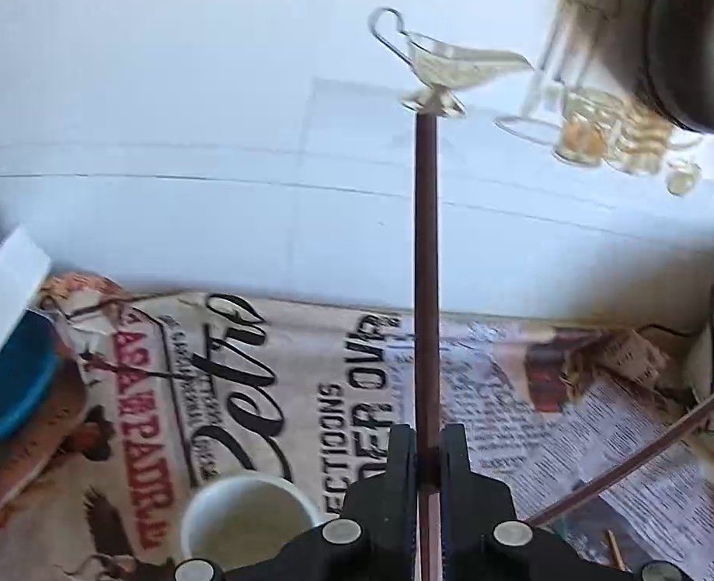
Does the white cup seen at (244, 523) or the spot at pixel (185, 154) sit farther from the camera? The spot at pixel (185, 154)
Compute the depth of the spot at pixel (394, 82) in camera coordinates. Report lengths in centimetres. Approx. 34.8 cm
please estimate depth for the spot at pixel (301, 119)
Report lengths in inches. Approx. 14.3 in
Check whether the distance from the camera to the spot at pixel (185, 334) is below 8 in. No
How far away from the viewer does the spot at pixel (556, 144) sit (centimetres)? Approx. 38.8 cm
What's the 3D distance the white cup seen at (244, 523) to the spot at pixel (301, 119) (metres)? Approx. 0.294 m
